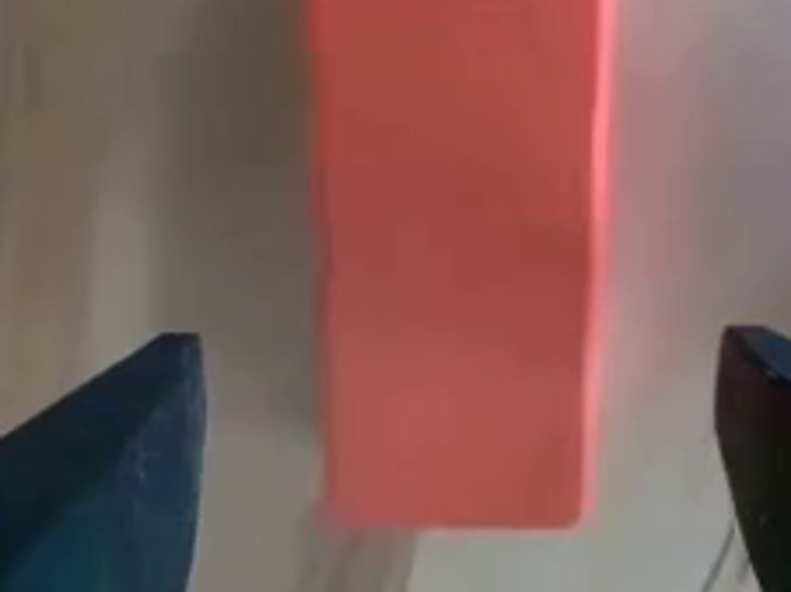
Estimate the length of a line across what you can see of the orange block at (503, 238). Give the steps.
Actual span ≈ 2.8 cm
Endpoints: (320, 238), (603, 238)
Span in the image = 603 - 320 = 283 px
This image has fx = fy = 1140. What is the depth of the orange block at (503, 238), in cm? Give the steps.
Distance from the camera = focal length × actual span / span in the image = 1140 × 2.8 / 283 = 11.3 cm
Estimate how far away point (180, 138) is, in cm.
12.8
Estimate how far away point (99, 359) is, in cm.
13.9
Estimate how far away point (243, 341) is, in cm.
13.6
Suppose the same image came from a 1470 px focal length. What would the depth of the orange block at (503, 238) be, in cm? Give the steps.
Distance from the camera = focal length × actual span / span in the image = 1470 × 2.8 / 283 = 14.5 cm
